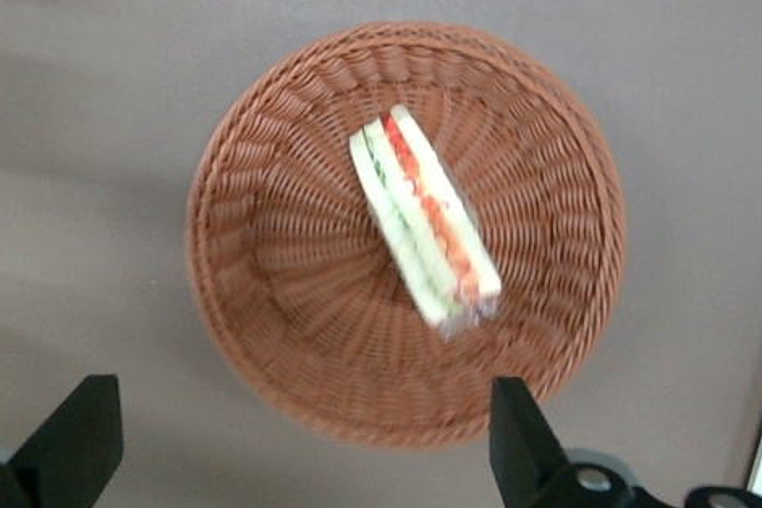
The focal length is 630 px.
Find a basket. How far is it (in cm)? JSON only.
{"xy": [270, 292], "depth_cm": 46.8}
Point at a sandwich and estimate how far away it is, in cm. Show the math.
Pixel: (421, 217)
Opposite edges: (385, 239), (464, 201)
Size in pixels = √((464 − 385)² + (239 − 201)²) = 88 px
True size ≈ 5.2 cm
Distance from the camera = focal length × true size ÷ size in pixels = 630 × 5.2 ÷ 88 = 37.2 cm
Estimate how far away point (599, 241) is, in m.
0.420
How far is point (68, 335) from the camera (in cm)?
48.3
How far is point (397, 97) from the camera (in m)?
0.450
